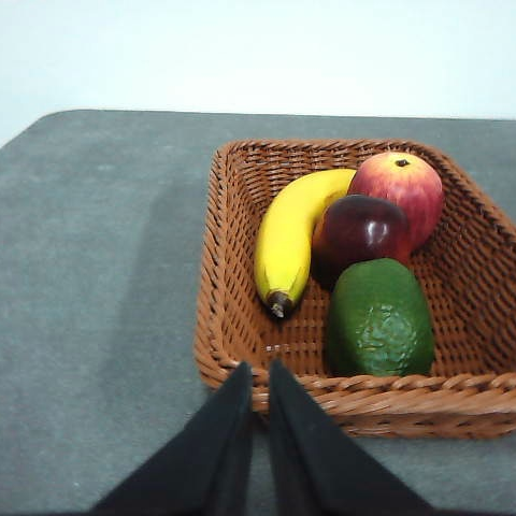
1. Identify which of the avocado and the banana is farther from the gripper's fingertips.
the banana
2. which one's closer to the fingertips, the red-orange fruit at (404, 186) or the wicker basket at (230, 324)?
the wicker basket
3. I need the image direction: is the dark maroon fruit at (366, 226) up or down from the wicker basket at (230, 324) in this shot?
up
4. In relation to the wicker basket at (230, 324), is the dark maroon fruit at (366, 226) right or left in the image?
right
